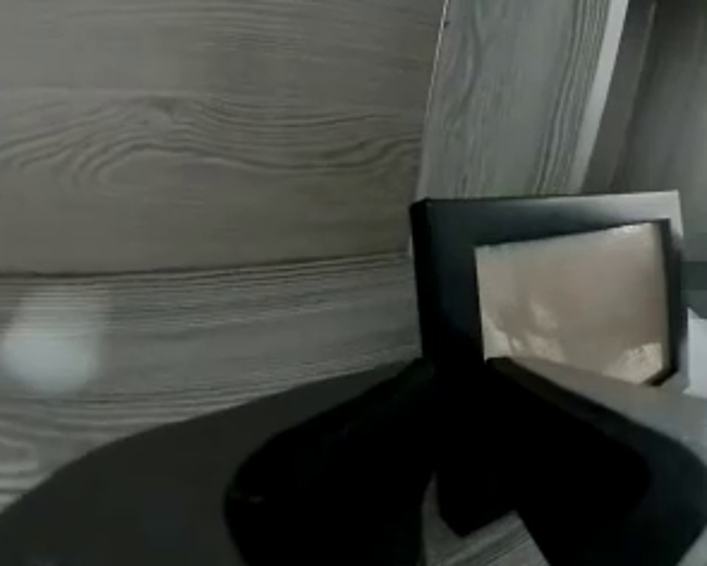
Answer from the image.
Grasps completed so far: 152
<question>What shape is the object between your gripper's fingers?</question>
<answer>It is rectangular, with a rectangular opening.</answer>
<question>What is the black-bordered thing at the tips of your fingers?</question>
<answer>A picture frame</answer>
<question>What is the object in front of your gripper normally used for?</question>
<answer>Displaying a picture</answer>
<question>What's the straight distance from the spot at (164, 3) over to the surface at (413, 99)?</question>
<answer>0.161 m.</answer>
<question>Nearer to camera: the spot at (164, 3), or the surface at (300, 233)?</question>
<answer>The spot at (164, 3).</answer>
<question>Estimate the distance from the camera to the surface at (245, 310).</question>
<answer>0.217 m.</answer>
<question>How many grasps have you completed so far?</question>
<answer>I have completed 152 grasps so far.</answer>
